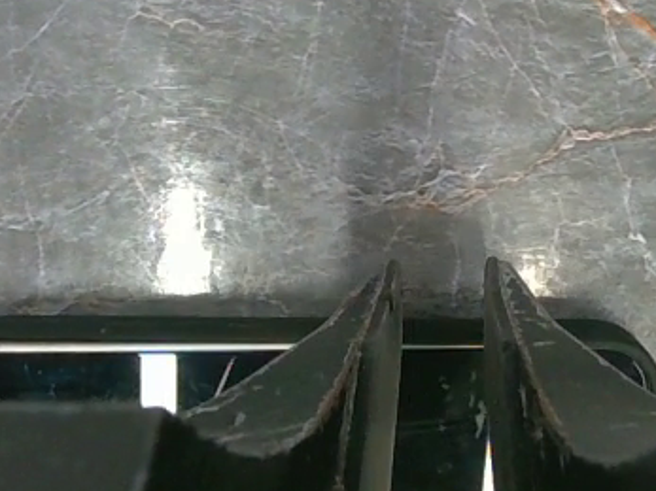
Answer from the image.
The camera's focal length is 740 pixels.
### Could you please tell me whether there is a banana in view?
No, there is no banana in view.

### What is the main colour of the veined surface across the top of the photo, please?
Grey

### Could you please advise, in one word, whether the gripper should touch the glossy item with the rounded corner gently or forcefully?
Gently

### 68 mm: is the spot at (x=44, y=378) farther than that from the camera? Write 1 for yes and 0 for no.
1

